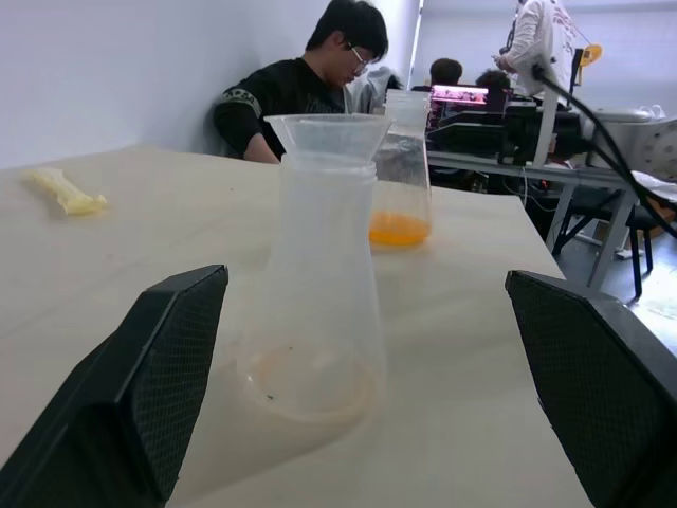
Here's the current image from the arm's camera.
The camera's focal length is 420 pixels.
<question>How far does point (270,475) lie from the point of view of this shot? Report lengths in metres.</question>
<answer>Roughly 0.178 m from the viewpoint.</answer>
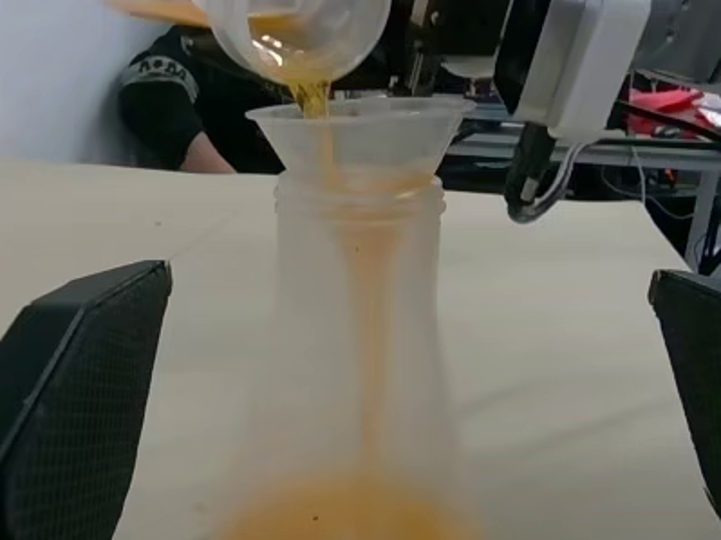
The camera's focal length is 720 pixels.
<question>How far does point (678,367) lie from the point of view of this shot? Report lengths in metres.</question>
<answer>Roughly 0.095 m from the viewpoint.</answer>
